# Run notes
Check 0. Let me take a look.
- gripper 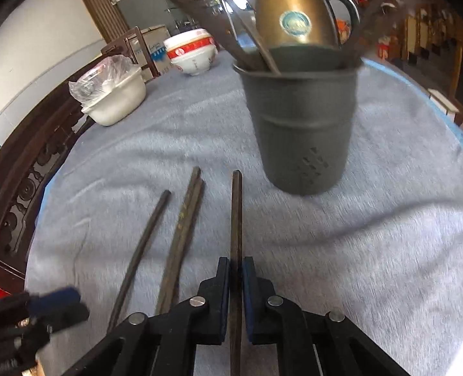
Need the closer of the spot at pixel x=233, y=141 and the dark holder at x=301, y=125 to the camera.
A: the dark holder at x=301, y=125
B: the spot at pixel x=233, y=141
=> A
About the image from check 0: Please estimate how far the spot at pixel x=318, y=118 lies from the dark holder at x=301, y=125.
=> 10 millimeters
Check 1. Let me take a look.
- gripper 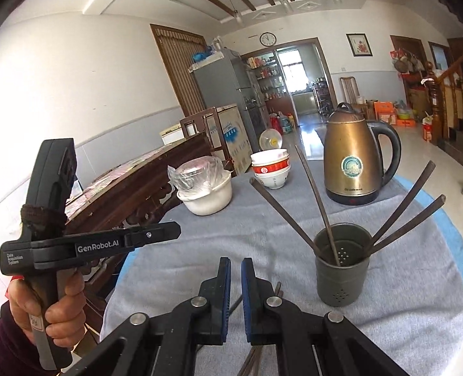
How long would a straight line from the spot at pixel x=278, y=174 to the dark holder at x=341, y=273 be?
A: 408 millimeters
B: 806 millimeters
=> A
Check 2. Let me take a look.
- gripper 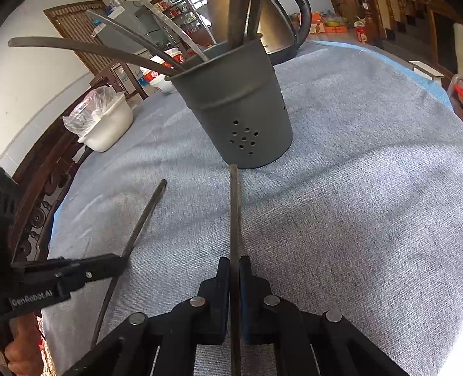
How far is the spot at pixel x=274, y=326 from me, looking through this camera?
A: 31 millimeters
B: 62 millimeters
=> B
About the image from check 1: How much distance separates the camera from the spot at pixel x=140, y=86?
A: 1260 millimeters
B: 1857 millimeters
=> B
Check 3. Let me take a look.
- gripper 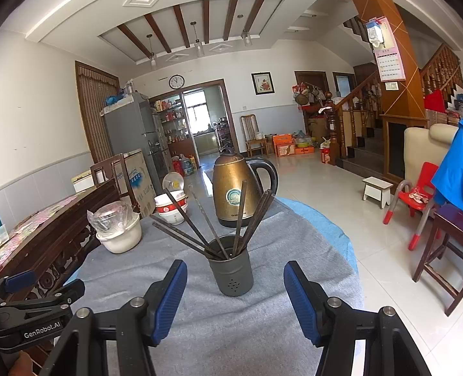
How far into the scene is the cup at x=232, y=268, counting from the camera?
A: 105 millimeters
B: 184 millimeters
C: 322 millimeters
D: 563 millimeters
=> C
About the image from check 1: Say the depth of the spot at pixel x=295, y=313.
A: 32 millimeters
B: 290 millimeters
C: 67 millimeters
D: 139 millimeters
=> C
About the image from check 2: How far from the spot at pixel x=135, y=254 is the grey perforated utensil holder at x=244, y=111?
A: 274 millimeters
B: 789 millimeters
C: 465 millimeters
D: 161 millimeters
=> D
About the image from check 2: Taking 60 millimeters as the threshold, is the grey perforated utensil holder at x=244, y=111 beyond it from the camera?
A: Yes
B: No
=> A
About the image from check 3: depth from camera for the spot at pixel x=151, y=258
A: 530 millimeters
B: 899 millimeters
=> A
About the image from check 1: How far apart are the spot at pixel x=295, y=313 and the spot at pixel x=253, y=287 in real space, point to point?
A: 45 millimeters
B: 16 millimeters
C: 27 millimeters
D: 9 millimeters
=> C
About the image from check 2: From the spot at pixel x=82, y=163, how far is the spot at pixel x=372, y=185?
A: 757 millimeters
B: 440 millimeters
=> A
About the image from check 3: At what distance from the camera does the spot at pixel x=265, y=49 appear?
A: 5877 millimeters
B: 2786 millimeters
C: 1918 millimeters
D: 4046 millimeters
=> D
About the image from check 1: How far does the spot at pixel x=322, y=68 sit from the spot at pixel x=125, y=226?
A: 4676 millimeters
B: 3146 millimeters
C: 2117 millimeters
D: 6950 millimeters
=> A
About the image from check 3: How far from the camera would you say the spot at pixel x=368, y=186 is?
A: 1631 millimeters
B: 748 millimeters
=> A
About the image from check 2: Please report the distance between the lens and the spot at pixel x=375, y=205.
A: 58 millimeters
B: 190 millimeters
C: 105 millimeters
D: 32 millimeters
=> C
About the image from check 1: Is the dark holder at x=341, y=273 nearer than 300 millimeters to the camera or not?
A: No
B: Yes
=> B
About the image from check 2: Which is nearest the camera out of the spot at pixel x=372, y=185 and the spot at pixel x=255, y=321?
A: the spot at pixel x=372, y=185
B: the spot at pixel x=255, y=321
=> B
